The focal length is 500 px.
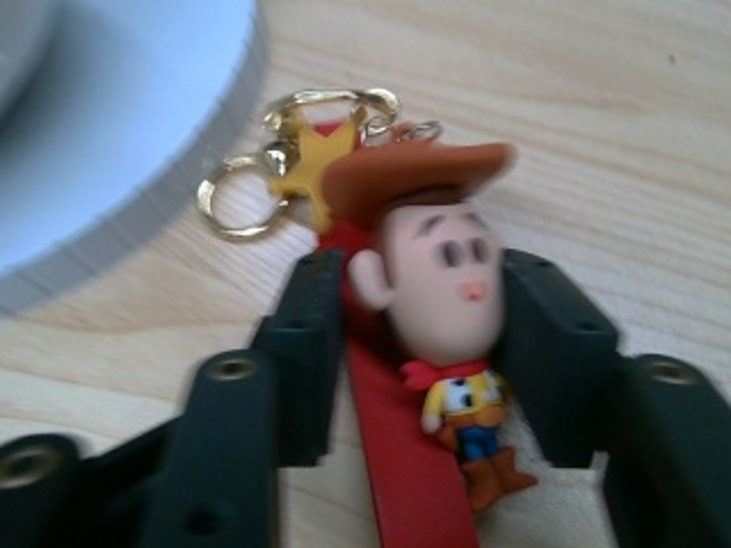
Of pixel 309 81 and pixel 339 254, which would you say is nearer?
pixel 339 254

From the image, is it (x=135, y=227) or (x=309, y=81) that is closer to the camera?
(x=135, y=227)

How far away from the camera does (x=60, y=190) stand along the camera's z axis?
11.5 cm

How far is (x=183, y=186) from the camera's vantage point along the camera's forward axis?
12.4 cm

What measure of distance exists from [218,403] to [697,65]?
0.162 metres

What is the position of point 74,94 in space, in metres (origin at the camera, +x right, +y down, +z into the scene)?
(-0.074, -0.046, 0.128)

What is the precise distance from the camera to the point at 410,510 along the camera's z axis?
0.246ft

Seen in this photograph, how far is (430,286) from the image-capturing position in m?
0.084

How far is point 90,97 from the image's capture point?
12.7 cm

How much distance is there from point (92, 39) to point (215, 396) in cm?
12.0

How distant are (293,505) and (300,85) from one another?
0.362 feet

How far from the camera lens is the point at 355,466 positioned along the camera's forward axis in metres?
0.102

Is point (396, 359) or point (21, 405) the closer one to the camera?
point (396, 359)

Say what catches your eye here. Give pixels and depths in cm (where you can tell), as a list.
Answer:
- red strap [389, 455]: 8.0 cm
- gold rings [241, 195]
- cowboy doll keychain [446, 332]: 8.3 cm

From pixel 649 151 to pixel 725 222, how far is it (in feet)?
0.086

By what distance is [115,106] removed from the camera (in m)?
0.126

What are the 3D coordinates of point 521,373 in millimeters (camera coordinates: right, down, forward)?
(26, 16, 81)

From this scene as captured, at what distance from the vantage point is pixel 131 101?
12.6cm
